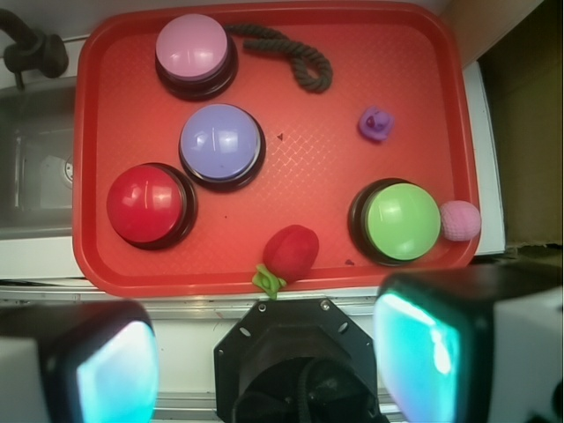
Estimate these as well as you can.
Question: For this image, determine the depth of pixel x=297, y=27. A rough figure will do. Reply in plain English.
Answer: The distance from the camera to pixel x=297, y=27 comes out to 32 centimeters.

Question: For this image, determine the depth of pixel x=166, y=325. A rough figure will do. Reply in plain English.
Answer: The distance from the camera to pixel x=166, y=325 comes out to 30 centimeters.

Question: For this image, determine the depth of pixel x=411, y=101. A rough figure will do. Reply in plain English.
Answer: The distance from the camera to pixel x=411, y=101 comes out to 31 centimeters.

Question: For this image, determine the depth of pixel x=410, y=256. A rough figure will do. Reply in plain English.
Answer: The distance from the camera to pixel x=410, y=256 comes out to 27 centimeters.

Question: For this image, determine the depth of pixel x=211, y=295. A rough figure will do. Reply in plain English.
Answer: The distance from the camera to pixel x=211, y=295 comes out to 30 centimeters.

